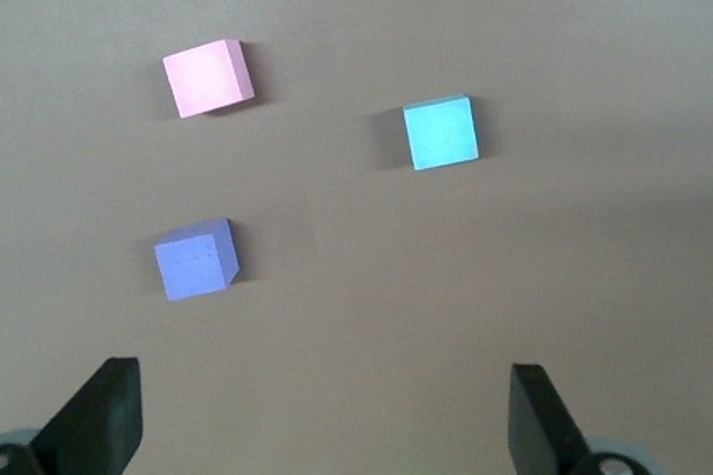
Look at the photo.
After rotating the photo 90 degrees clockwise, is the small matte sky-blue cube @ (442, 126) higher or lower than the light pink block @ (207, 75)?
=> Lower
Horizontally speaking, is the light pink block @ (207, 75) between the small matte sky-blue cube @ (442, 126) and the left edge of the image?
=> Yes
